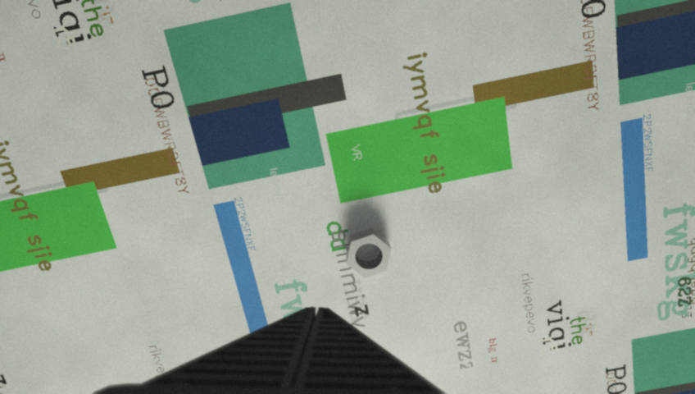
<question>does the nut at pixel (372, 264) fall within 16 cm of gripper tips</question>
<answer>Yes.</answer>
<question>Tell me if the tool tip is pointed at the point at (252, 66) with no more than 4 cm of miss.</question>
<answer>No.</answer>
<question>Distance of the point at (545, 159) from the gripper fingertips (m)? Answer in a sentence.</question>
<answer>From the fingertips, the distance to the point at (545, 159) comes to 0.134 m.</answer>
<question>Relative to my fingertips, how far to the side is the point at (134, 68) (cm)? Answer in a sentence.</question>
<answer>With respect to the gripper tips, the lateral displacement of the point at (134, 68) is 8.6 cm left.</answer>
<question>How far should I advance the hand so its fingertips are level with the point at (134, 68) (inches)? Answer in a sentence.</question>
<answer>Projected onto the approach axis, the distance from the fingertips to the point at (134, 68) comes to 2.8 in.</answer>
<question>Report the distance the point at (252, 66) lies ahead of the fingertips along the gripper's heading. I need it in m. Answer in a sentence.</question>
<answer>In the pointing direction, the distance still to close between the jaws and the point at (252, 66) is 0.072 m.</answer>
